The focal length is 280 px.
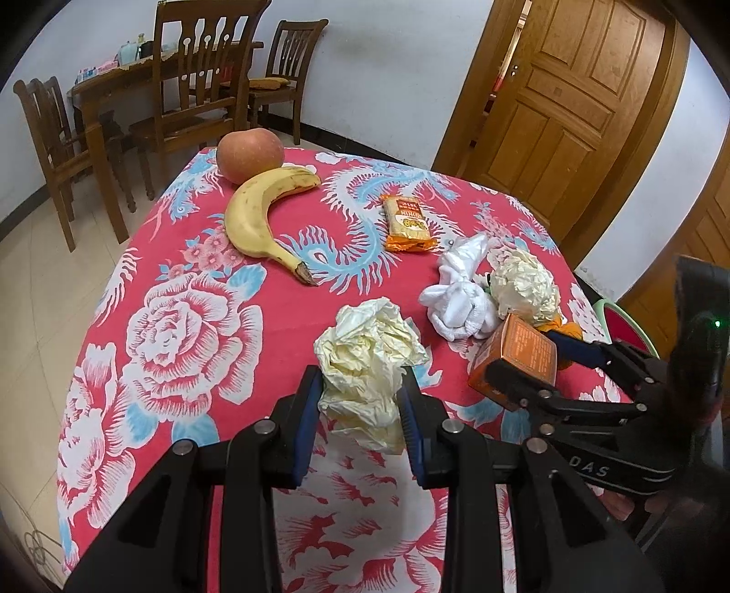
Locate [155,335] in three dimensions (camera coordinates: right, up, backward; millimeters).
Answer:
(-147, -23, -158)

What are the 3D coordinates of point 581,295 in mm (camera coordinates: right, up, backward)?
(317, 10, -317)

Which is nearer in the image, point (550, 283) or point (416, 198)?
point (550, 283)

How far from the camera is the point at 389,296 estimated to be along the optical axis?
9.02 inches

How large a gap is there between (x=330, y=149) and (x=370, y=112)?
404mm

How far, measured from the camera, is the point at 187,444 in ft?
0.204

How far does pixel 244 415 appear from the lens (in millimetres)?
146

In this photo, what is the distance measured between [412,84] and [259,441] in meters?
1.649

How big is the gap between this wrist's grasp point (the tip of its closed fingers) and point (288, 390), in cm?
5.9

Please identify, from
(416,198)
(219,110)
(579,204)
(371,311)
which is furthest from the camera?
(579,204)

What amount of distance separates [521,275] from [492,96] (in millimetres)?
1784

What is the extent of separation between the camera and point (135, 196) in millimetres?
1065

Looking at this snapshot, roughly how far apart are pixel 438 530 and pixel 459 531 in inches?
4.92

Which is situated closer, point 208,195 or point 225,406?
point 225,406

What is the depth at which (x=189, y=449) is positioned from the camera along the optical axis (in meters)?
0.061

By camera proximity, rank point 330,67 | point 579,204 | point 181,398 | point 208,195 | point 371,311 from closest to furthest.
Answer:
point 371,311 → point 181,398 → point 208,195 → point 579,204 → point 330,67

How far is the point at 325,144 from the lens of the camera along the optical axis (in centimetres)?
168.1

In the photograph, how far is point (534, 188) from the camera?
1357mm

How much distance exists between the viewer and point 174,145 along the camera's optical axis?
2.347ft

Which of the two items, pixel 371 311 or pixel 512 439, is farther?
pixel 512 439

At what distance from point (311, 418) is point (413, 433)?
0.116ft

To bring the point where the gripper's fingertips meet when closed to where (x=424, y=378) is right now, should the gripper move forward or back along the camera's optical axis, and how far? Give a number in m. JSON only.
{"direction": "forward", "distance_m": 0.057}

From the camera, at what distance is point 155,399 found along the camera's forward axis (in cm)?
13.3

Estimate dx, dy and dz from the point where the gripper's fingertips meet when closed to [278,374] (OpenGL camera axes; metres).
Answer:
(-0.053, -0.010, -0.037)

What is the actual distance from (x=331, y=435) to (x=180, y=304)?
0.469 ft

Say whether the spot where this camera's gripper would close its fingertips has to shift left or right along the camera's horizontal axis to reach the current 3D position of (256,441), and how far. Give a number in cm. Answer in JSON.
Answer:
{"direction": "left", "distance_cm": 3.0}

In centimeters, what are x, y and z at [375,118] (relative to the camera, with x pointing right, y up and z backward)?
(7.1, 108.7, -140.0)
